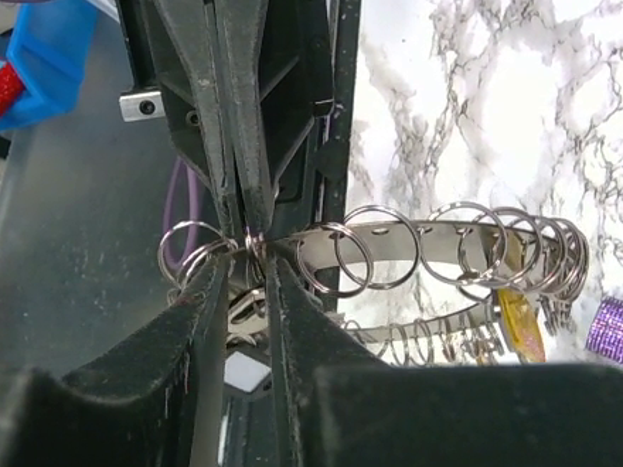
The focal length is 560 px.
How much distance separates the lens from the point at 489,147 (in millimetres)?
444

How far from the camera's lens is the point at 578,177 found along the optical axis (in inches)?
16.07

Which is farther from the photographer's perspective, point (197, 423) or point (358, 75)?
point (358, 75)

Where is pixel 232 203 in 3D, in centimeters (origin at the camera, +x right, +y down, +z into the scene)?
(-2.0, -0.8, 14.3)

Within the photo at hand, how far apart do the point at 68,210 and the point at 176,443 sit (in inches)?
26.16

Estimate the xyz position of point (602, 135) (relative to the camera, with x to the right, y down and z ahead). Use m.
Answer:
(0.208, -0.071, 0.408)

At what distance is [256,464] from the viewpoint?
0.460 meters

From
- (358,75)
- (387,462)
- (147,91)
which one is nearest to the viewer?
(387,462)

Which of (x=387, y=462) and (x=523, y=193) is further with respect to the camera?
(x=523, y=193)

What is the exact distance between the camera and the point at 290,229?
0.513 meters

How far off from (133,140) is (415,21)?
346 millimetres

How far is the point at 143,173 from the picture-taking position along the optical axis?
619 millimetres

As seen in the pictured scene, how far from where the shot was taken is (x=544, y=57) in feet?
1.459

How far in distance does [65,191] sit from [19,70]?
0.157m

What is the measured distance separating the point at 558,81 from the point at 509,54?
0.048 m

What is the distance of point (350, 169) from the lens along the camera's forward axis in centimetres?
49.8

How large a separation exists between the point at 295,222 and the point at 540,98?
227mm

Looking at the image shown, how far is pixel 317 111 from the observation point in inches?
7.74

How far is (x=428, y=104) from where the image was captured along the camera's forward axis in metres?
0.480

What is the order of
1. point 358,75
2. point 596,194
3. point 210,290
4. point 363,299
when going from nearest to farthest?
point 210,290 → point 596,194 → point 363,299 → point 358,75

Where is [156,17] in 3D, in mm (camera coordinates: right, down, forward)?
(-51, -70, 174)

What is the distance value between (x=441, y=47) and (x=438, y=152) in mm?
102
